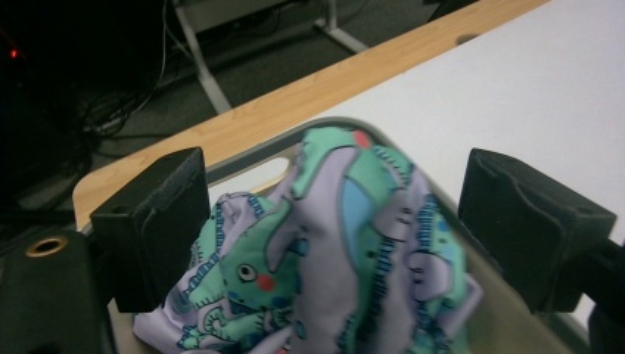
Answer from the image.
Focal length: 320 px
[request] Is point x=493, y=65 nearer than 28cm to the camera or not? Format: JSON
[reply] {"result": false}
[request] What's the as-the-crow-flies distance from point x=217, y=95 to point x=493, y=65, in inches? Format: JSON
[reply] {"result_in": 52.8}
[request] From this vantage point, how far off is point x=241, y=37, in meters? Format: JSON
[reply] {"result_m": 1.905}
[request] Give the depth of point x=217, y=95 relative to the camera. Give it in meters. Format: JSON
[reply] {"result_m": 1.519}
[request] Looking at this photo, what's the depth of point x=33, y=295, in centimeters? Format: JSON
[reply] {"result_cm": 5.3}
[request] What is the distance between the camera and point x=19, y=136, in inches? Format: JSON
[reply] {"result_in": 43.9}
